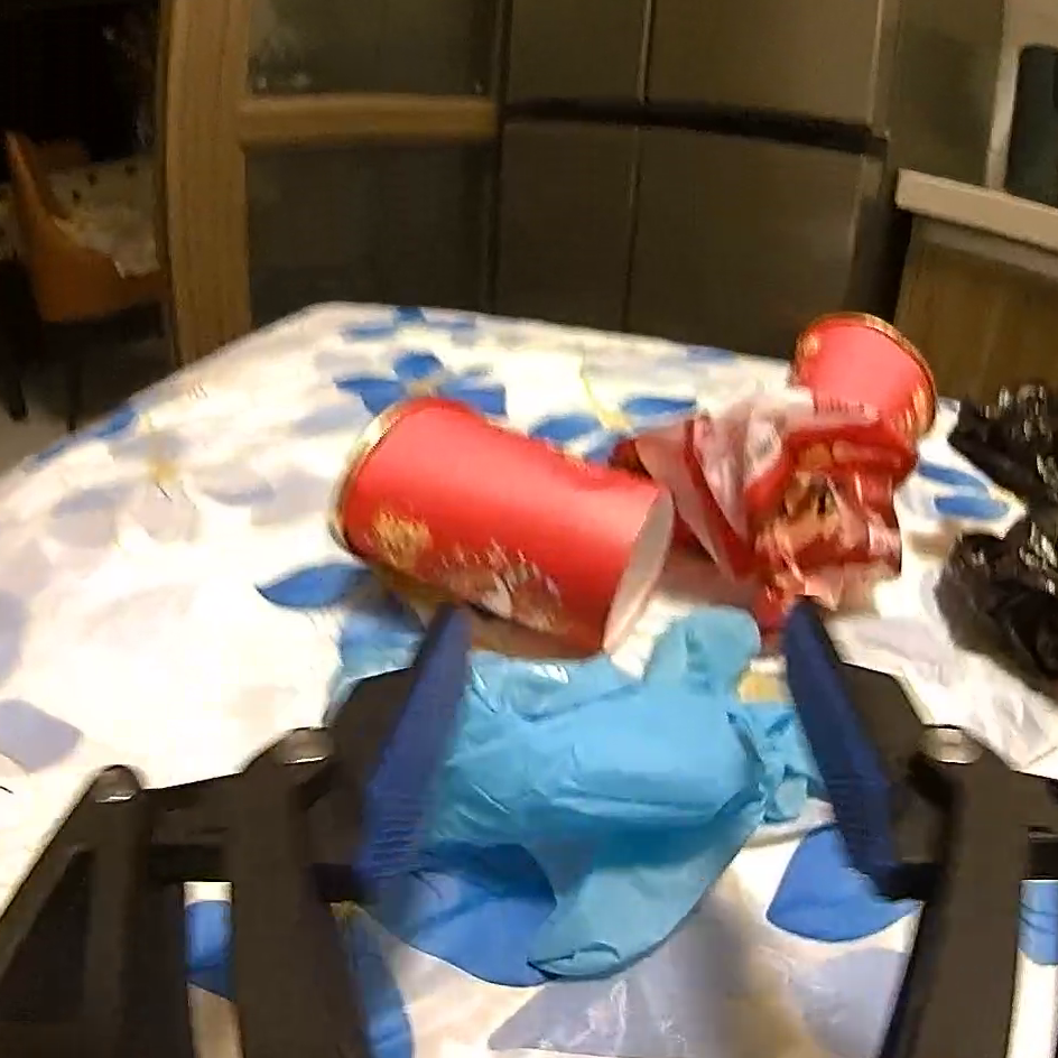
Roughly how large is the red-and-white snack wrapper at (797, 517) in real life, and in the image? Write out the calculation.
True size ≈ 7.0 cm
Endpoints: (756, 398), (828, 605)
Size in the image = sqrt((828 - 756)^2 + (605 - 398)^2) = 219 px
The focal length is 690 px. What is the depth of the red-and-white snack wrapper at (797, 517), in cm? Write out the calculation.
Depth = focal length * true size / size in the image = 690 * 7.0 / 219 = 22.1 cm
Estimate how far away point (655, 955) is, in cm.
11.1
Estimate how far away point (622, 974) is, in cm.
10.6
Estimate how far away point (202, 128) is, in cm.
78.2
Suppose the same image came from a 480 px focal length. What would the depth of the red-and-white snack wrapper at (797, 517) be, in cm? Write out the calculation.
Depth = focal length * true size / size in the image = 480 * 7.0 / 219 = 15.3 cm
